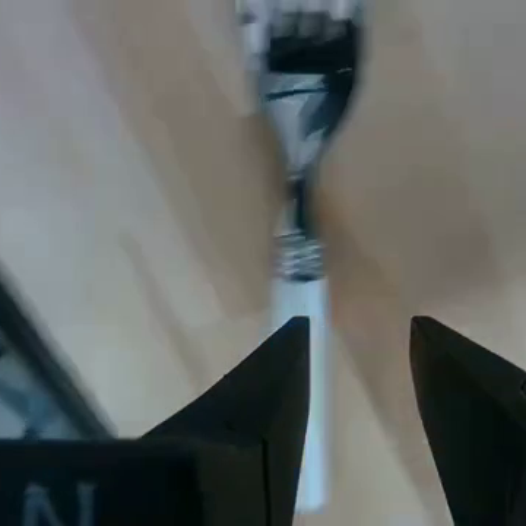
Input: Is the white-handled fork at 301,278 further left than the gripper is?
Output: Yes.
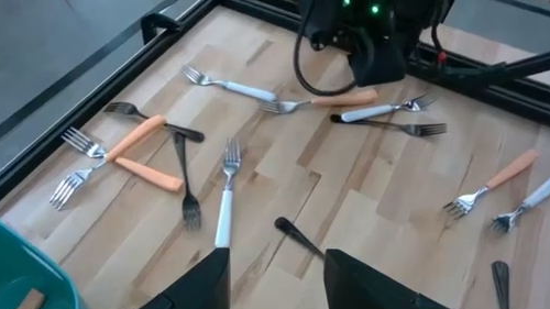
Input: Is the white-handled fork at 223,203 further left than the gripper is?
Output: Yes.
